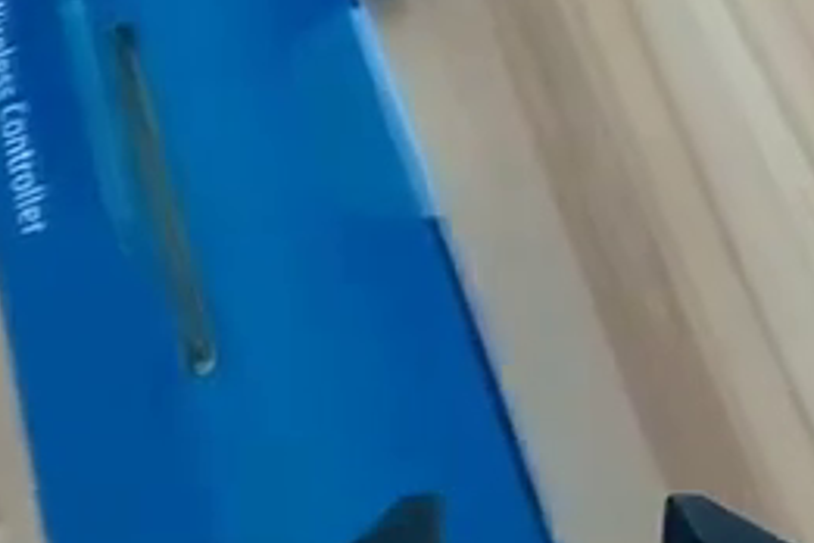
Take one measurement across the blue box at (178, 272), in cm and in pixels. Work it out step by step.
Physical size ≈ 6.3 cm
Endpoints: (0, 312), (436, 215)
Apparent size = √((436 − 0)² + (312 − 215)²) = 447 px
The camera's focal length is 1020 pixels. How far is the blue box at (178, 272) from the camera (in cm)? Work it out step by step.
Depth = focal length × physical size ÷ apparent size = 1020 × 6.3 ÷ 447 = 14.4 cm
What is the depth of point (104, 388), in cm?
13.8
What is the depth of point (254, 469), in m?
0.132
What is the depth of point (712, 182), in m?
0.343
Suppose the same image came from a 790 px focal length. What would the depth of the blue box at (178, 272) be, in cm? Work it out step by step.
Depth = focal length × physical size ÷ apparent size = 790 × 6.3 ÷ 447 = 11.1 cm
